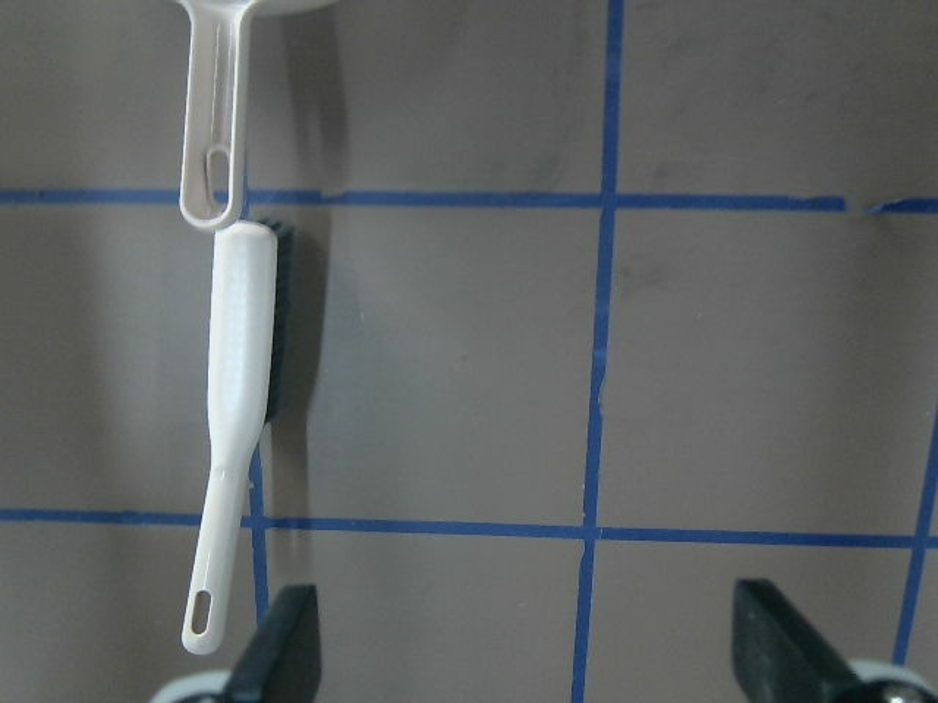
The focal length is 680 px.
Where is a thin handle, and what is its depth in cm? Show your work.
Location: (213, 142)
Opposite edges: (186, 115), (243, 117)
Apparent size = sqrt((243 - 186)^2 + (117 - 115)^2) = 57 px
Actual size: about 3.3 cm
Depth = focal length * actual size / apparent size = 680 * 3.3 / 57 = 39.4 cm
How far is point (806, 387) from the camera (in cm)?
46.6
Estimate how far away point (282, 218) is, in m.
0.456
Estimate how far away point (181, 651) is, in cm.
53.2
